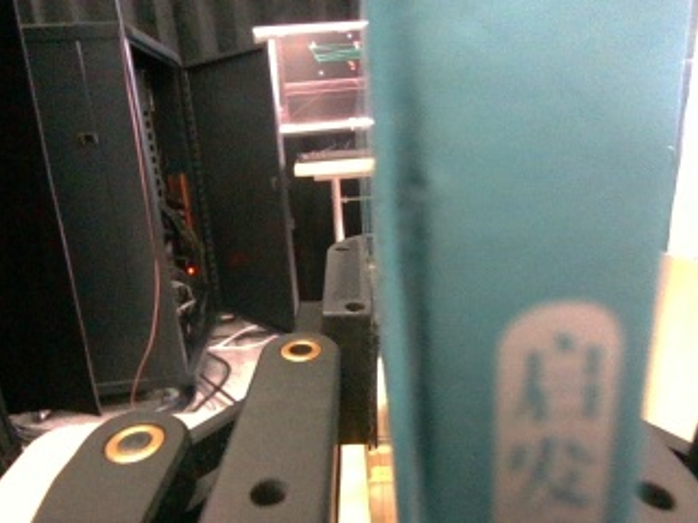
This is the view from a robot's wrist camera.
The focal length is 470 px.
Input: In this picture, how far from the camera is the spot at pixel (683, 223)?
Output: around 2.17 m
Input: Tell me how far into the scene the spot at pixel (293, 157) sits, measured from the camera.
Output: around 1.77 m
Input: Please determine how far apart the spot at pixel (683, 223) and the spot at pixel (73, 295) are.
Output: around 2.46 m
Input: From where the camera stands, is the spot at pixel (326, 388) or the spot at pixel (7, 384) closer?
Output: the spot at pixel (326, 388)
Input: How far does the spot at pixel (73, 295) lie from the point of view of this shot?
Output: around 1.17 m
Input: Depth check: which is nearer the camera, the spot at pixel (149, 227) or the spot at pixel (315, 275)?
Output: the spot at pixel (149, 227)
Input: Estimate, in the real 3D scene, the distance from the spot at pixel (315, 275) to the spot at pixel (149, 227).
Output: around 0.79 m
